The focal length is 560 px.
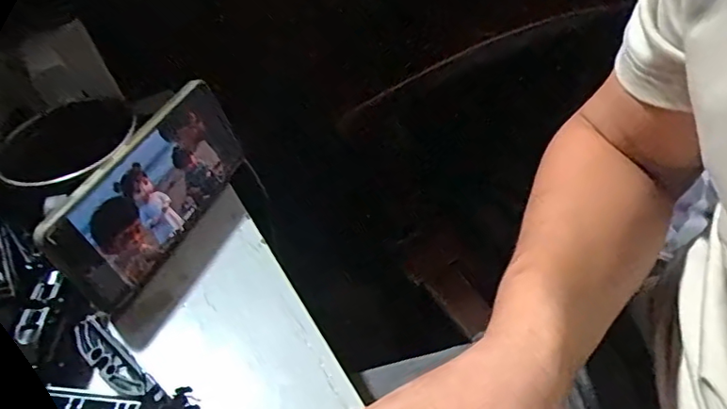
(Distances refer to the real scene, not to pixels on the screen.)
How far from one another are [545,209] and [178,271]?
0.808 ft

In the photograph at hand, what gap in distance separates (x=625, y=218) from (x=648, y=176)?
0.05m

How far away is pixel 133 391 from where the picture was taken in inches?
12.13

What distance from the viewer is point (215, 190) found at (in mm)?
425

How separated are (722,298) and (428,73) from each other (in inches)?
13.21

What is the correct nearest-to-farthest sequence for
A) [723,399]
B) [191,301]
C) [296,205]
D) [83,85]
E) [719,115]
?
[719,115], [723,399], [191,301], [83,85], [296,205]

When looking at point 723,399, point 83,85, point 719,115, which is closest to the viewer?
point 719,115

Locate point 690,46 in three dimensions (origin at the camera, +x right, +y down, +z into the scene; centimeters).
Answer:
(14.4, -7.0, 24.7)

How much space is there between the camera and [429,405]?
0.21 meters

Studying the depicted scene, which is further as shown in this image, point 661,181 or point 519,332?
point 661,181

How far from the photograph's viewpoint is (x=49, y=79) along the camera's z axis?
0.48 meters

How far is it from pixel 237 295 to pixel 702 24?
29.7cm

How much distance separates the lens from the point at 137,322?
1.172 ft

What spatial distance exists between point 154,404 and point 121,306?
0.275 ft

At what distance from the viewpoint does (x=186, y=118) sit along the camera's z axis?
0.40m

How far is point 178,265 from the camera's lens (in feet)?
1.28

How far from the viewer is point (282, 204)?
57.4 centimetres

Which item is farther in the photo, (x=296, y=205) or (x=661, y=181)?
(x=296, y=205)

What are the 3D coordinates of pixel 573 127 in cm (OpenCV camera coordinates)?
(14.9, -5.4, 39.7)

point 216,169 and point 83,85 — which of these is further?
point 83,85

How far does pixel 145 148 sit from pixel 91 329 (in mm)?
119

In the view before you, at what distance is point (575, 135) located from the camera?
0.39 m

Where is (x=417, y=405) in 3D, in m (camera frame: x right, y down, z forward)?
(0.021, 0.076, 0.212)
